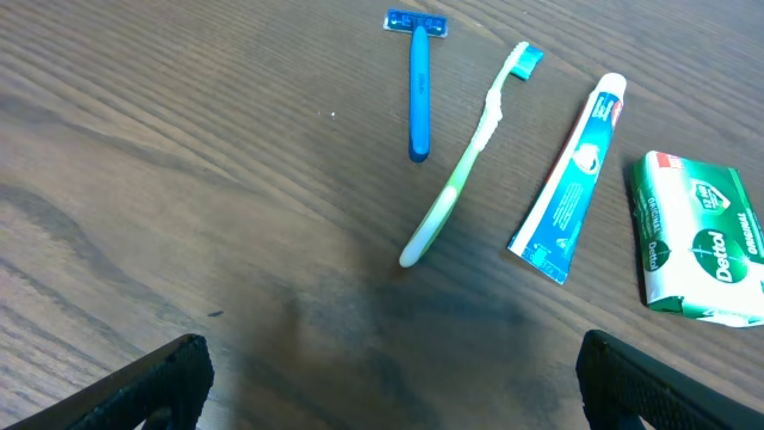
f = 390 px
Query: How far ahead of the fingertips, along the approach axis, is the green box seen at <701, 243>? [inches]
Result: About 3.6in.
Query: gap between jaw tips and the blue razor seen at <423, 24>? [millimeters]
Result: Around 229mm to the blue razor seen at <423, 24>.
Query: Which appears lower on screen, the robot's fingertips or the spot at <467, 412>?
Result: In the image, the spot at <467, 412> appears lower than the robot's fingertips.
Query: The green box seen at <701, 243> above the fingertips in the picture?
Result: Yes.
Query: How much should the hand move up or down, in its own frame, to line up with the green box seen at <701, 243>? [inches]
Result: Move 0.8in down.
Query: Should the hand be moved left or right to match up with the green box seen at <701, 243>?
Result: Going by the photo, right.
